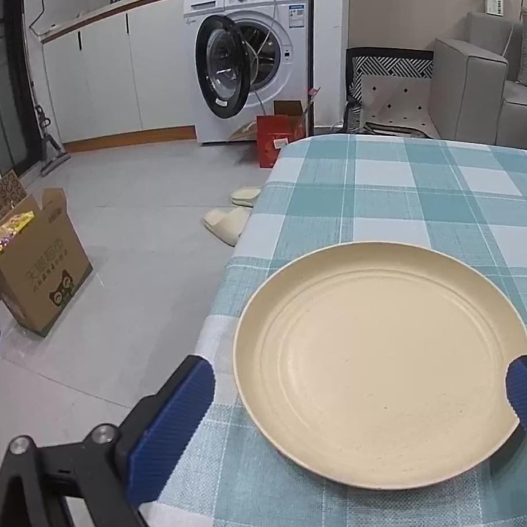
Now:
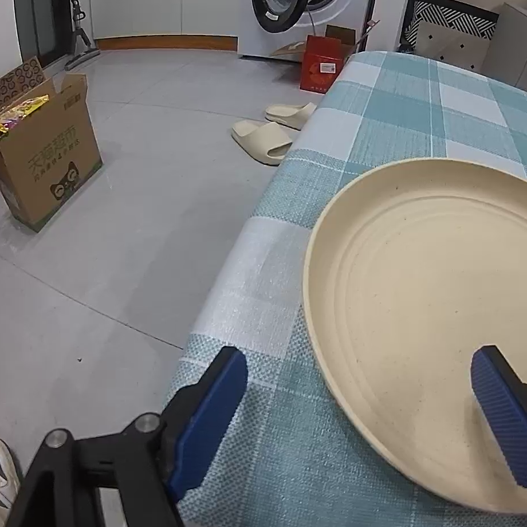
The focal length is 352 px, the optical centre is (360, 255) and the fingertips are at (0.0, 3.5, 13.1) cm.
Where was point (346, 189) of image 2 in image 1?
[261, 287]
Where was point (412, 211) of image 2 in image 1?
[318, 290]
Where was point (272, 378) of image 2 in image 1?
[228, 419]
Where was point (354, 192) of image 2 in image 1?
[267, 288]
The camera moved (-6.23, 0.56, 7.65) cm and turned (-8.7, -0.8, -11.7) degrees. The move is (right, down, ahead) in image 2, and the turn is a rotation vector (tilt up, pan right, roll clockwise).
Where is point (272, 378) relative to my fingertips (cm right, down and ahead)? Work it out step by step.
Match in image 1: (228, 419)
Lens distortion: too large to triangulate
Depth by eye ≈ 13.2 cm
Right of the camera ≈ -3.5 cm
Down from the camera ≈ 4.9 cm
Offset = (right, down, depth) − fingertips = (-3.5, 4.9, 13.2) − (0.0, 3.5, 13.1) = (-3.5, 1.4, 0.1) cm
Would closing now pinch that exact spot? maybe
